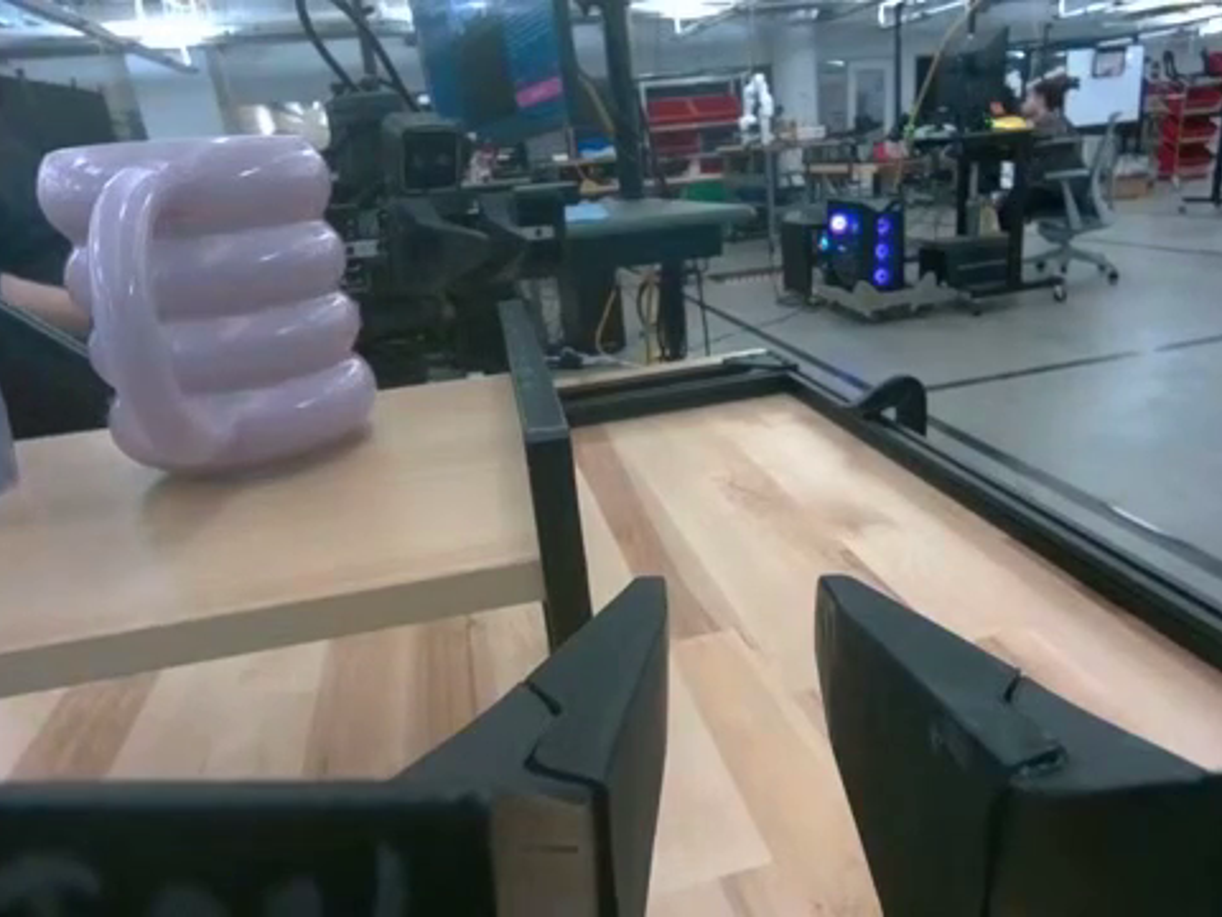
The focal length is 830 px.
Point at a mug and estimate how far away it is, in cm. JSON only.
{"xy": [204, 271], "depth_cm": 24.1}
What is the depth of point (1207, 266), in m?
4.942
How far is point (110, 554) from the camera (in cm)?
22.9
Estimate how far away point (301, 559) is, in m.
0.216
